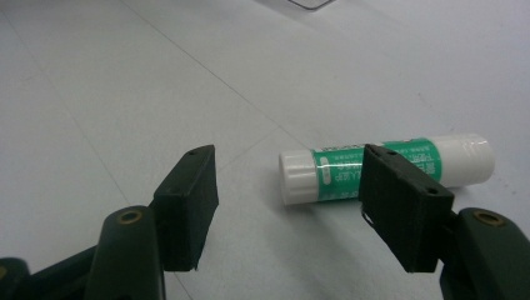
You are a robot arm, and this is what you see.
Query: will need to grip the white ribbed cap at [299, 183], how wide is it
Result: I'd put it at 1.7 cm.
Query: How far does the white ribbed cap at [299, 183] extend at its longest?
Result: Estimated 2.4 cm.
Query: Give me the depth of the white ribbed cap at [299, 183].
Result: 12.1 cm or so.
Query: What distance is the smooth cylindrical glue stick from the camera at?
Result: Roughly 12.1 cm from the viewpoint.
